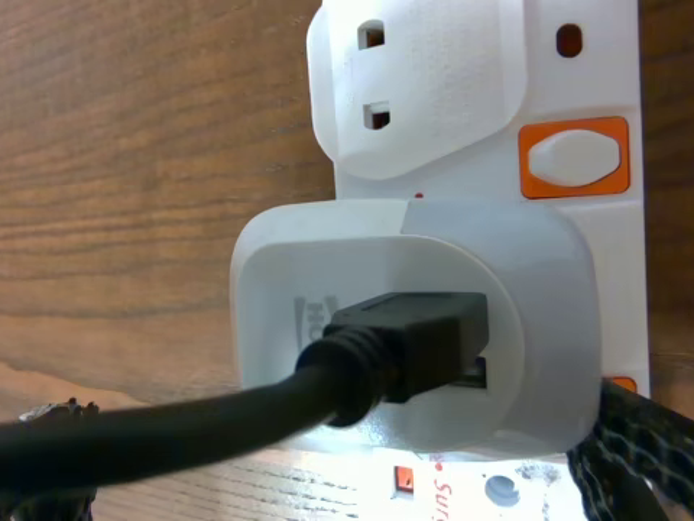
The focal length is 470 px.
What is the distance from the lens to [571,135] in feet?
0.325

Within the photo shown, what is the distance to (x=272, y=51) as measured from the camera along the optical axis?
0.485 ft

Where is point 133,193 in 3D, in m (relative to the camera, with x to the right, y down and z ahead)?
(-0.082, -0.026, 0.174)

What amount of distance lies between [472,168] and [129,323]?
145 millimetres

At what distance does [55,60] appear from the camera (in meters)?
0.182

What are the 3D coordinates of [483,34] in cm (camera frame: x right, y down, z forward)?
(2.8, -4.7, 9.9)

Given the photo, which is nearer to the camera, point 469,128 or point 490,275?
point 490,275

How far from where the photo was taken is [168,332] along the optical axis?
174 millimetres

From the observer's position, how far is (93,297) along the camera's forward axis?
0.614 ft

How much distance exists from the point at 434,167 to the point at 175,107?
0.105 m

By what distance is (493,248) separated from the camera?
0.248ft

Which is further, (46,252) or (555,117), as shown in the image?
(46,252)

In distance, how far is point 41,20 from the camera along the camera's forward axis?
18.3 centimetres

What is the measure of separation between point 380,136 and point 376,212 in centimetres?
3.1

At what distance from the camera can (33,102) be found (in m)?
0.189

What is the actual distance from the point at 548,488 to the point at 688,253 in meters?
0.063

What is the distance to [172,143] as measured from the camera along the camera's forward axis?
16.5 cm

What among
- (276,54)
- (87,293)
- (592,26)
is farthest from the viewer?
(87,293)

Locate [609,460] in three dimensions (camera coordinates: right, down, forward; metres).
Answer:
(0.045, 0.034, 0.083)

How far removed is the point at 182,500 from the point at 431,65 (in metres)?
0.177

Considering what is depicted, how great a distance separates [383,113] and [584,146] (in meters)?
0.042

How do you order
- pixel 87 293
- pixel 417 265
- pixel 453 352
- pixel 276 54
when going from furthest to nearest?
pixel 87 293 > pixel 276 54 > pixel 417 265 > pixel 453 352

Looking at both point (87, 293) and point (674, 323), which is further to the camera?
point (87, 293)
